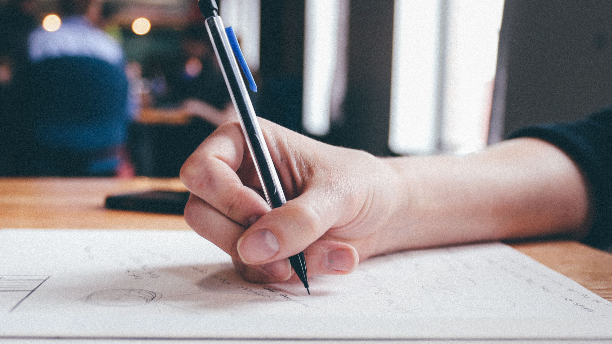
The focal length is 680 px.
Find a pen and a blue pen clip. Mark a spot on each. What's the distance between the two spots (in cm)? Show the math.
Pen: at (247, 112), depth: about 29.4 cm
Blue pen clip: at (241, 58), depth: about 32.2 cm
Gap in the image plane: about 3.0 cm
Depth gap = 32.2 - 29.4 = 2.8 cm
Distance = sqrt(gap in the image plane^2 + depth gap^2) = sqrt(3.0^2 + 2.8^2) = 4.1 cm
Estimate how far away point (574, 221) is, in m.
0.40
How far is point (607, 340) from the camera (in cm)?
23.9
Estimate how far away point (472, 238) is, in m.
0.38
